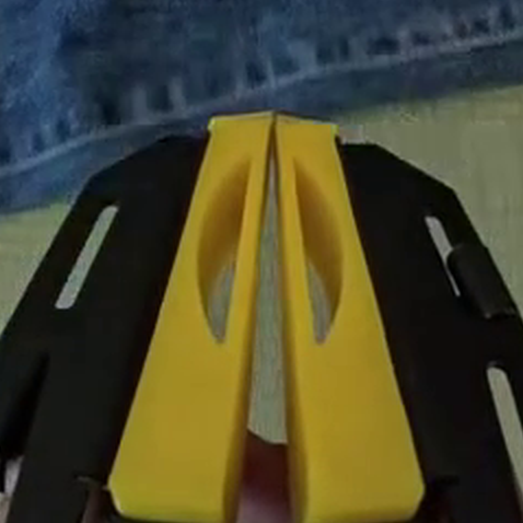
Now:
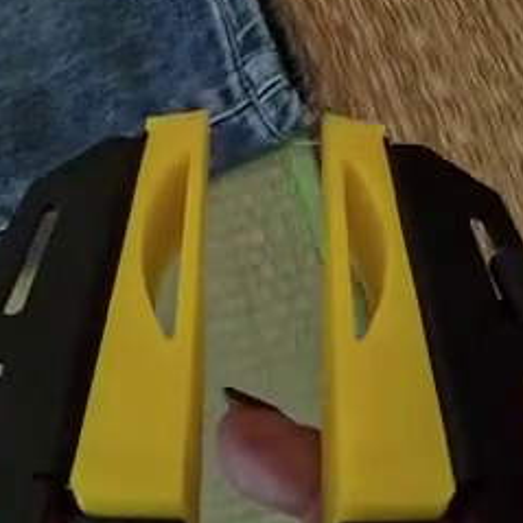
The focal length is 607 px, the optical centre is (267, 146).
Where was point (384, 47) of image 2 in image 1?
out of view
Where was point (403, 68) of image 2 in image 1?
out of view
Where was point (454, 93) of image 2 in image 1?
out of view
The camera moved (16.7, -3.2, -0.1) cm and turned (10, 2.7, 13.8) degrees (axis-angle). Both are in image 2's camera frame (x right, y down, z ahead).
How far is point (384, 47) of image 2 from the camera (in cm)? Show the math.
In image 1: out of view, so can't triangulate
Depth by eye: about 29.2 cm
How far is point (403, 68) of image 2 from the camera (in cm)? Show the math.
In image 1: out of view, so can't triangulate
Depth by eye: about 28.7 cm
